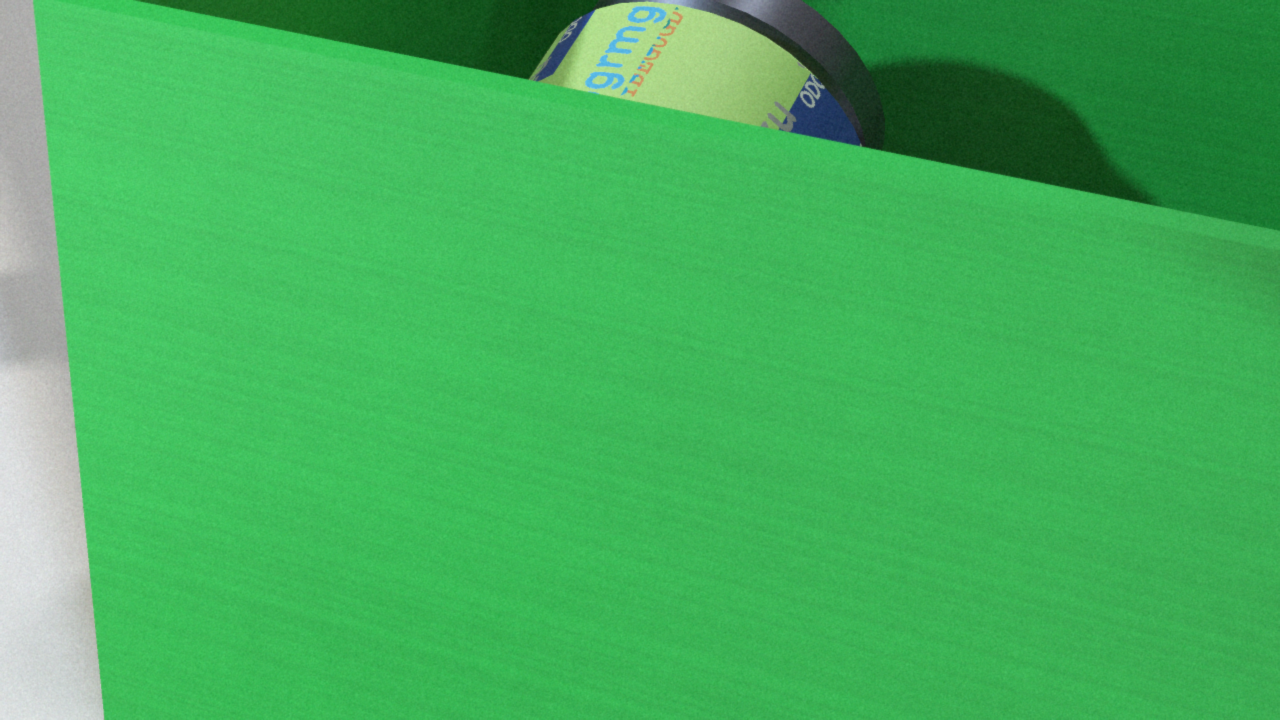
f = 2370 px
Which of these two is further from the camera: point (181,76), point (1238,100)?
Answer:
Point (1238,100) is farther.
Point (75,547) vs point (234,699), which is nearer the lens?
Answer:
It looks like point (234,699) is nearer.
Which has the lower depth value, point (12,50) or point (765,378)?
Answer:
Point (765,378) is in front.
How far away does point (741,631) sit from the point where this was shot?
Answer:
I'd estimate 0.414 m.
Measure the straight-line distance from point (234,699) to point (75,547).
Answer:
Approximately 0.200 m.
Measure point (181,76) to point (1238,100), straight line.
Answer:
The distance is about 0.249 m.
